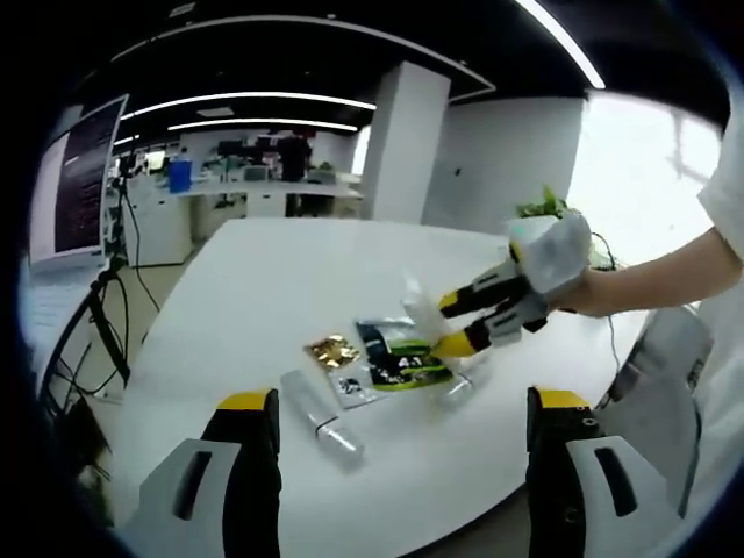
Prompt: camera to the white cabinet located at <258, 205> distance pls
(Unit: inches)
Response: 77.3

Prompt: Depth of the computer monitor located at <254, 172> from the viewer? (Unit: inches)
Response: 114.4

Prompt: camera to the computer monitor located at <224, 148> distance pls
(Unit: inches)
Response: 144.3

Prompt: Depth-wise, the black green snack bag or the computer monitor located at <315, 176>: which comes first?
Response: black green snack bag

